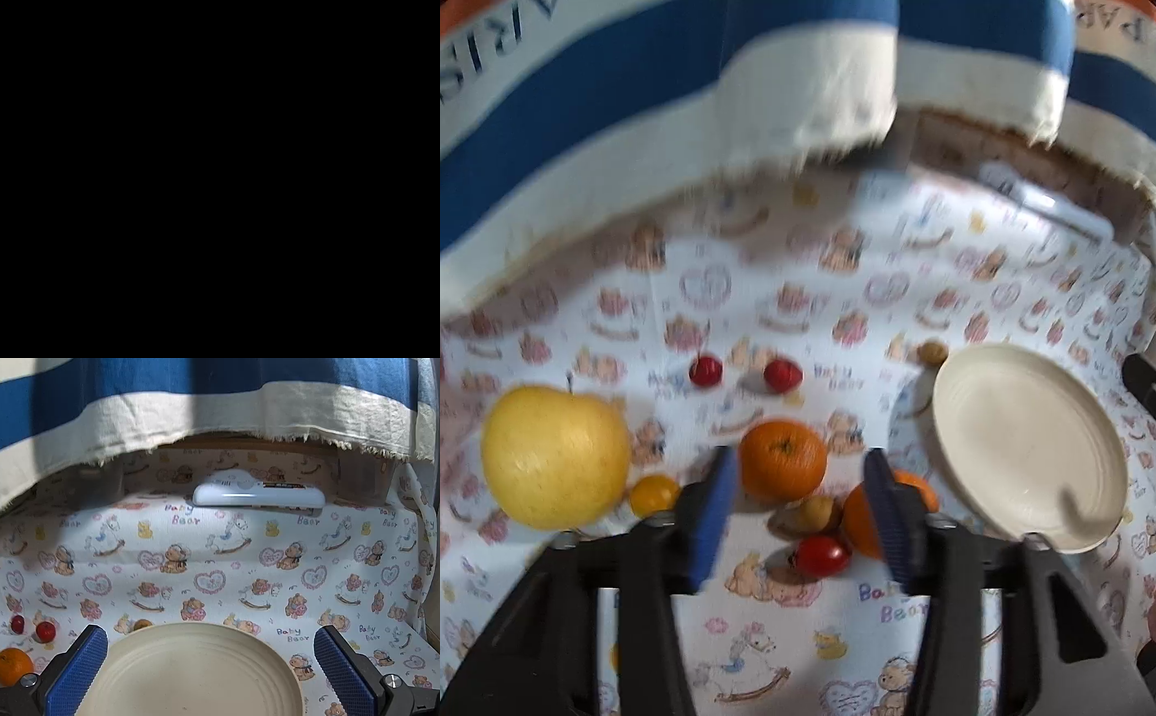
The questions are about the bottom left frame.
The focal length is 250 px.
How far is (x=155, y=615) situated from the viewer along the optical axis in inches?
11.27

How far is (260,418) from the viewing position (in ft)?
0.784

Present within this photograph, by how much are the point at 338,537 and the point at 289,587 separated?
0.087 meters

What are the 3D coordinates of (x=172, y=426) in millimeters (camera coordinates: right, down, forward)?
(-41, -100, 206)

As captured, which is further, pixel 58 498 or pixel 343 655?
pixel 58 498

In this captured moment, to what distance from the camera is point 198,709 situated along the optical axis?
178 millimetres

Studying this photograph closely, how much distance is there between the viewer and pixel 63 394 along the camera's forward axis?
0.167 meters

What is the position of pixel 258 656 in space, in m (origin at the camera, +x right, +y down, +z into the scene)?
(0.038, 0.115, 0.222)

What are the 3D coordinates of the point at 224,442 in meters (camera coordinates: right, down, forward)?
(0.007, -0.145, 0.366)

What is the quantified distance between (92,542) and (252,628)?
21.0 centimetres

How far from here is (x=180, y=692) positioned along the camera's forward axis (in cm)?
19.2

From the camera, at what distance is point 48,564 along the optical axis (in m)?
0.246

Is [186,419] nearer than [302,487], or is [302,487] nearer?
[186,419]

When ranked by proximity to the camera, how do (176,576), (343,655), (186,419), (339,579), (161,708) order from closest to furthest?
(343,655) < (161,708) < (186,419) < (176,576) < (339,579)

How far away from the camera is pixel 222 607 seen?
11.58 inches

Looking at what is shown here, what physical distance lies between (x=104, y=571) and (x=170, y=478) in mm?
157

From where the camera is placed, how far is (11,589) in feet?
0.818

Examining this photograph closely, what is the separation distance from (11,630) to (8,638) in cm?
1.7

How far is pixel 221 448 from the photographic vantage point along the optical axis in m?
0.363

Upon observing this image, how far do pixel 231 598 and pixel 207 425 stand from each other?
0.204 metres

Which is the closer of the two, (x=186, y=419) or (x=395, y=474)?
(x=186, y=419)

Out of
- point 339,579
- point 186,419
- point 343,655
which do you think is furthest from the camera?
point 339,579

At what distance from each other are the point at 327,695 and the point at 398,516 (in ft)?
0.795
